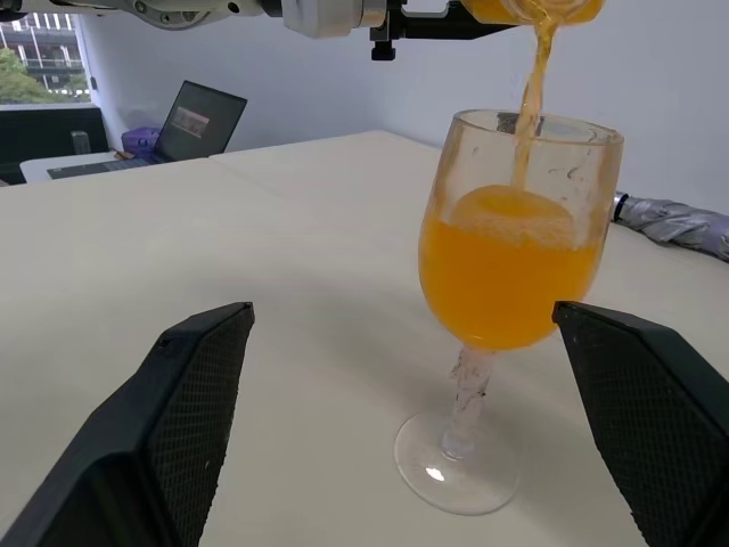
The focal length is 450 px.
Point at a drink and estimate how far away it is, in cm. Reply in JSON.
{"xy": [502, 256], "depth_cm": 15.9}
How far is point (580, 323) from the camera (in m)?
0.093
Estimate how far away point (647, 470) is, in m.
0.071
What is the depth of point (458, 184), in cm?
16.4
